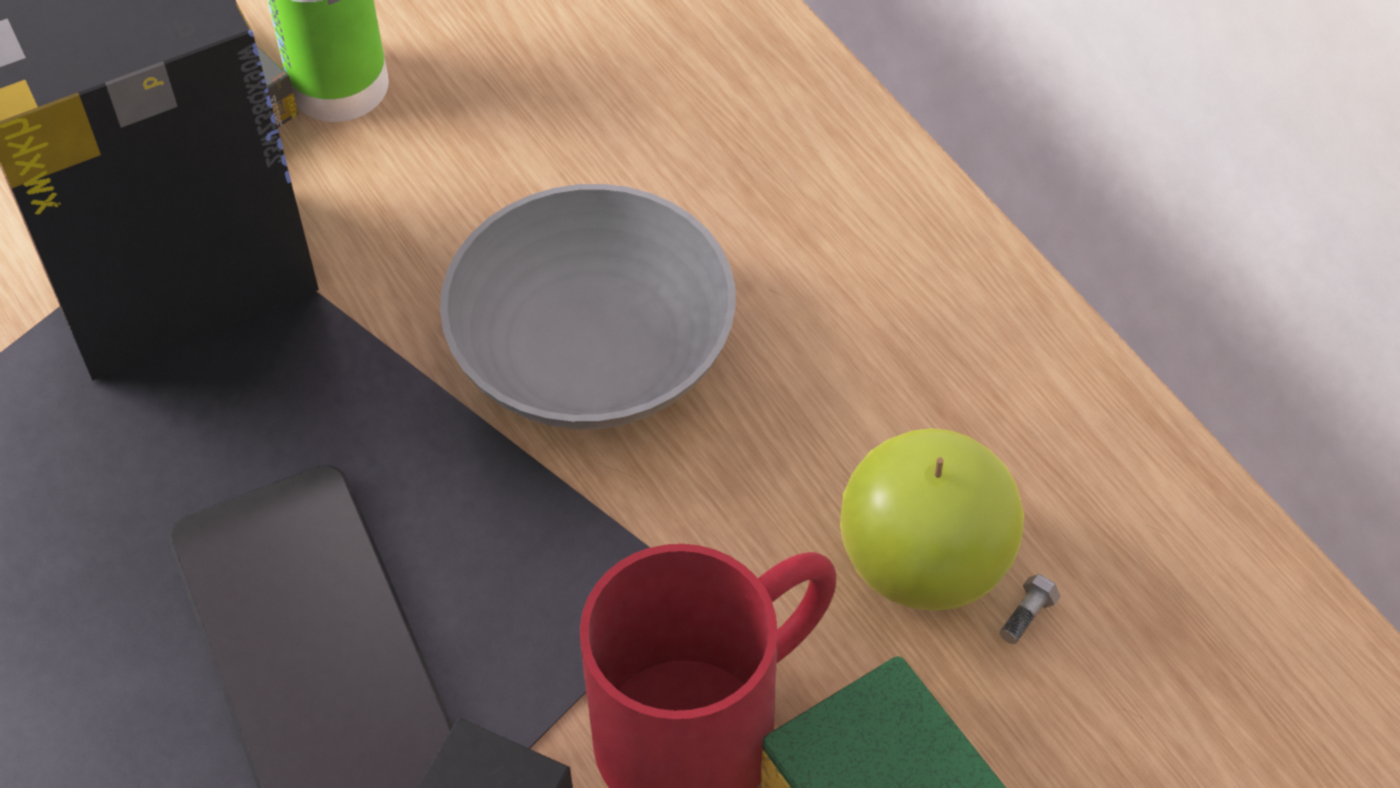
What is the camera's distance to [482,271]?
3.020 ft

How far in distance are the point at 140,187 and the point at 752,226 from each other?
262mm

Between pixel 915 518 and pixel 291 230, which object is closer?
pixel 915 518

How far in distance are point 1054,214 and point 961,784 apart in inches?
18.60

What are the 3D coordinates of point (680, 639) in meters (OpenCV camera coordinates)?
(-0.007, 0.091, 0.824)

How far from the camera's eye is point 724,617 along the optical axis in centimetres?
80.1

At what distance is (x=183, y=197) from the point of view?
85.9 centimetres

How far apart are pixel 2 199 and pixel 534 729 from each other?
354 mm

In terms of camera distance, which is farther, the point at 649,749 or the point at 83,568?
the point at 83,568

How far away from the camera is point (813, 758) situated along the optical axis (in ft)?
2.545

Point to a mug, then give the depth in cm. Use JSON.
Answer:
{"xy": [690, 659], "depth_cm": 83.7}

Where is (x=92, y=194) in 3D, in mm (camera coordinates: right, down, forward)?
(-228, -75, 835)

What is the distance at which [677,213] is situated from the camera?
92.0 cm

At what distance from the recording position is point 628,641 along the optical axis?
0.810 meters

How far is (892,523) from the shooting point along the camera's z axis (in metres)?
0.810

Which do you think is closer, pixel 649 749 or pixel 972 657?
pixel 649 749

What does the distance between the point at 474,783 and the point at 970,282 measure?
0.320m

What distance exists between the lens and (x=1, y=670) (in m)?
0.842
